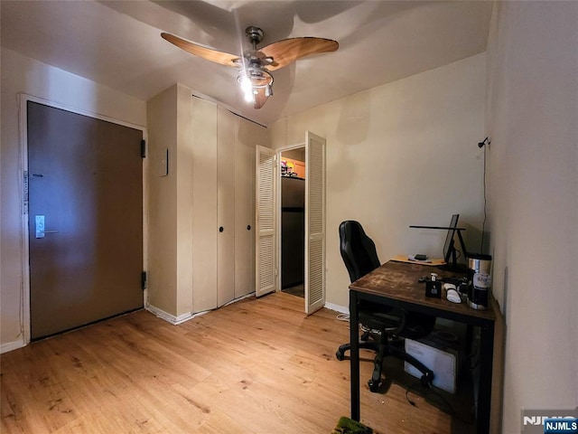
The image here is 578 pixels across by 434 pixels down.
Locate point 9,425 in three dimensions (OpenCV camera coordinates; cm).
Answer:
(-157, 117, 126)

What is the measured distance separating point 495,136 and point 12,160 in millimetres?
3683

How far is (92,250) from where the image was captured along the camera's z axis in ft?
7.89

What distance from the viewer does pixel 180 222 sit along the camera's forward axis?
2465 millimetres

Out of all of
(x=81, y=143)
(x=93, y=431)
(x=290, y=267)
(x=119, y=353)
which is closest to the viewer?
(x=93, y=431)

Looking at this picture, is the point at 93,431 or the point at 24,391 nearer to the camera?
the point at 93,431

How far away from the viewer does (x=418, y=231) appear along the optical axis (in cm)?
227

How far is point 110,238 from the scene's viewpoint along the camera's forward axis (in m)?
2.52

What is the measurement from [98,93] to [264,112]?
184 cm

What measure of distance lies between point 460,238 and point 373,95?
5.70ft

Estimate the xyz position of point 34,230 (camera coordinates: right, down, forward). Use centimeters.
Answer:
(-233, 12, 207)

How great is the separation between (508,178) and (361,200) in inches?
64.3

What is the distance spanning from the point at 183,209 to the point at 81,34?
62.2 inches

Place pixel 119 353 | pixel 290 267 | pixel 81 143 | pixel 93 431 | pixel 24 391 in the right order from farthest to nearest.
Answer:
pixel 290 267 > pixel 81 143 > pixel 119 353 > pixel 24 391 > pixel 93 431

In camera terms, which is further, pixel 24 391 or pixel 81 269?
pixel 81 269

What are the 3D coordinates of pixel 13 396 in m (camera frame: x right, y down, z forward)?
(-1.79, 1.16, 1.46)

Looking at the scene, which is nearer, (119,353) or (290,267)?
(119,353)

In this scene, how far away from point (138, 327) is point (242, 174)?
2.14m

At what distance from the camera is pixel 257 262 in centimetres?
318

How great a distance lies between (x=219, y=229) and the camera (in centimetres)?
288

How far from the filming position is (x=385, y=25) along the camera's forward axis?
1.66 metres

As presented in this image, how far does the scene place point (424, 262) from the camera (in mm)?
1932

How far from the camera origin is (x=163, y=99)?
8.44 ft
